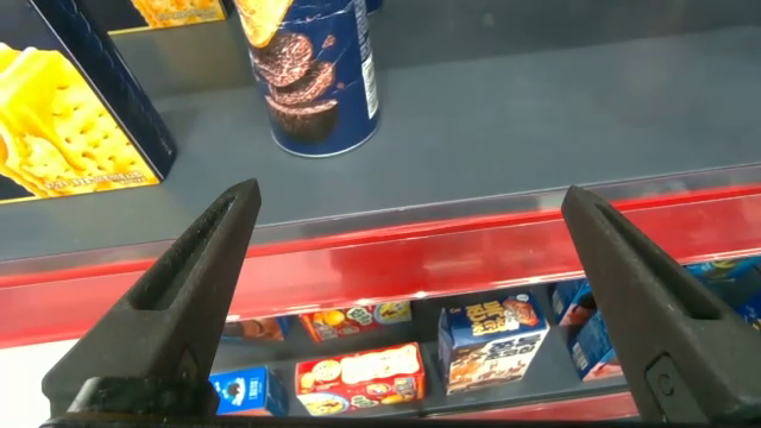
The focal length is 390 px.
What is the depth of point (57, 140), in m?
0.191
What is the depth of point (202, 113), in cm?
26.1
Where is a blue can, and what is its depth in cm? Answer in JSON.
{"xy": [307, 37], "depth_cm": 17.1}
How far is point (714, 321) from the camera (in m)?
0.075
